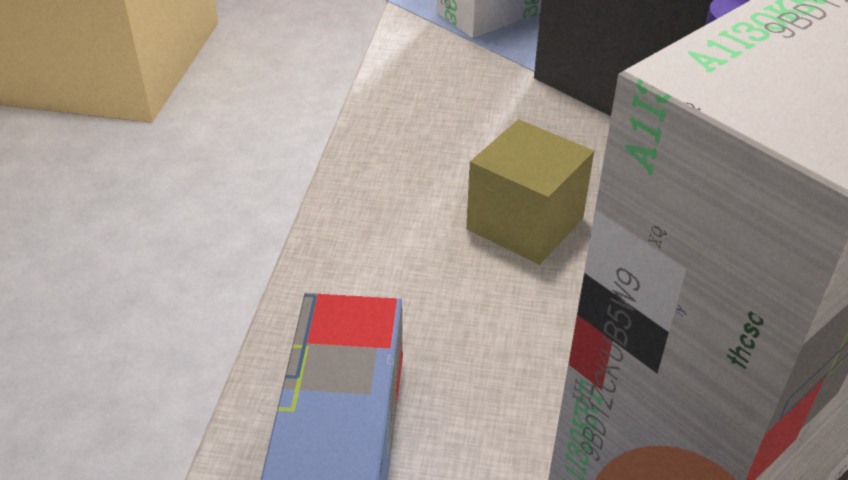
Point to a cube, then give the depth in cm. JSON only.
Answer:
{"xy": [528, 190], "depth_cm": 43.1}

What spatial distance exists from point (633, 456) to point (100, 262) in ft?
5.200

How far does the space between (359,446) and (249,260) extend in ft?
4.419

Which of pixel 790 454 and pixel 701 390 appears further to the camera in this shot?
pixel 790 454

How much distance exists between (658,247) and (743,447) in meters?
0.053

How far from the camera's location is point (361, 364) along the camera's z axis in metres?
0.358

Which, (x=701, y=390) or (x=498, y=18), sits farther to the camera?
(x=498, y=18)

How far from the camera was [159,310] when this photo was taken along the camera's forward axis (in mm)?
1559

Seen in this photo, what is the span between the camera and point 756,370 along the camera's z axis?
0.677 feet

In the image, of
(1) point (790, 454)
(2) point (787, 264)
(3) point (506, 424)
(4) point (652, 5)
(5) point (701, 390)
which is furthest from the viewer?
(4) point (652, 5)

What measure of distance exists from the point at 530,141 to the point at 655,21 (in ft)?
0.330

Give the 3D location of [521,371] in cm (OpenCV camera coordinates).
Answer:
(4.2, 5.7, 40.6)

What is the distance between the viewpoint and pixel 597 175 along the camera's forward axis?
1.657 ft

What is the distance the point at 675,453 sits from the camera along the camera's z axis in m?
0.175

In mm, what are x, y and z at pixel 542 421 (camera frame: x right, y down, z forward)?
(49, 74, 387)

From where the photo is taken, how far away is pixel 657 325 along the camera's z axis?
22.5cm

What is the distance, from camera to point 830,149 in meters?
0.178

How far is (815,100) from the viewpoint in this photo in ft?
0.622
